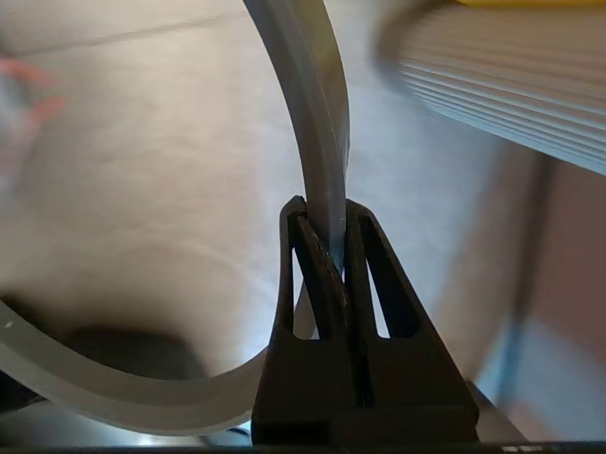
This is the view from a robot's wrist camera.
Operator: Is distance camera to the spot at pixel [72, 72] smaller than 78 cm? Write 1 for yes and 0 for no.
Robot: 1
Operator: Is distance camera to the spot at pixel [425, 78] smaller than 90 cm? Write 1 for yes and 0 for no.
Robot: 1
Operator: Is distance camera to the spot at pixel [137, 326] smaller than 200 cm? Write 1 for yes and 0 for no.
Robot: 1
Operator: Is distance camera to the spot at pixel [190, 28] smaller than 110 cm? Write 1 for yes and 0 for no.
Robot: 1
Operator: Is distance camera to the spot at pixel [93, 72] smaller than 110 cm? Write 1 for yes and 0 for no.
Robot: 1
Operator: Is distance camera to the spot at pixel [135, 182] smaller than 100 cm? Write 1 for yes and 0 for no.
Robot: 1
